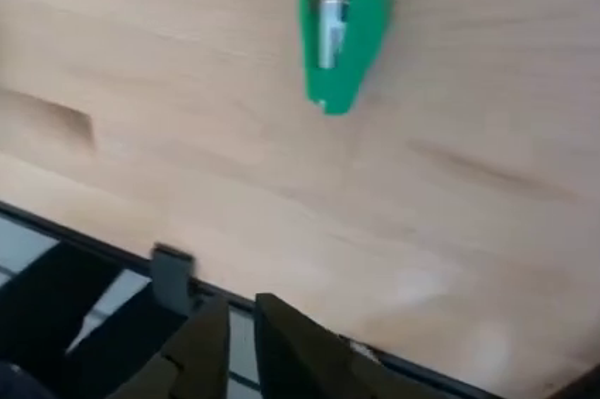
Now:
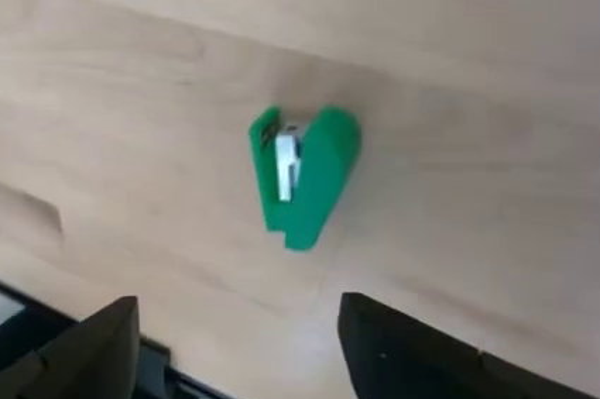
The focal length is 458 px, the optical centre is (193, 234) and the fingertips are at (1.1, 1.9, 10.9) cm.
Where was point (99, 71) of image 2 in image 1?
out of view
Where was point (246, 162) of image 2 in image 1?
[288, 38]
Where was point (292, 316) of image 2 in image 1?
[316, 201]
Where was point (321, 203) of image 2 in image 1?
[360, 64]
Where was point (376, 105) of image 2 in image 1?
out of view
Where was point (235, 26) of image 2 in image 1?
out of view
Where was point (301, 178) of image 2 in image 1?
[345, 41]
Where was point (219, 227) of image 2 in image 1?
[253, 116]
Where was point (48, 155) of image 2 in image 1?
[83, 59]
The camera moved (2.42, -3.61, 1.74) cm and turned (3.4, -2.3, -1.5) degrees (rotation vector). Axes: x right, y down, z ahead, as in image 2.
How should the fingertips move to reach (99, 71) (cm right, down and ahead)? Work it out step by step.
Match in image 1: out of view, so can't triangulate
Depth by eye ≈ 16.0 cm
Right of the camera = (x − centre x) × depth / focal length = (99 − 193) × 16.0 / 458 = -3.3 cm
Down from the camera = (y − centre y) × depth / focal length = (71 − 234) × 16.0 / 458 = -5.7 cm
From the fingertips = (right, down, depth) − fingertips = (-3.3, -5.7, 16.0) − (1.1, 1.9, 10.9) = (-4.4, -7.6, 5.1) cm
Between the fingers? no
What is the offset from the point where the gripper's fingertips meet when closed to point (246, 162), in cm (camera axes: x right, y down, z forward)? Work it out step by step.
Match in image 1: (288, 38)
Lens distortion: small
Corrected for the turn = (288, 38) rotated by (-3.4, 2.3, 1.5) degrees = (310, 70)
Disparity in y = 70 − 162 = -92 px
Pixels from centre = 70 − 234 = -164 px
Depth = (focal length × move down − pixels from centre × move ahead) / disparity = (458 × (-3.61) − (-164) × 1.74) / (-92) = (-1653.38 − (-285.36)) / (-92) = -1368.02 / (-92) = 14.9 cm
Right of the camera = (x − centre x) × depth / focal length = (246 − 193) × 14.9 / 458 = 1.7 cm
Down from the camera = (y − centre y) × depth / focal length = (162 − 234) × 14.9 / 458 = -2.3 cm
From the fingertips = (right, down, depth) − fingertips = (1.7, -2.3, 14.9) − (1.1, 1.9, 10.9) = (0.6, -4.2, 4.0) cm
Between the fingers? no
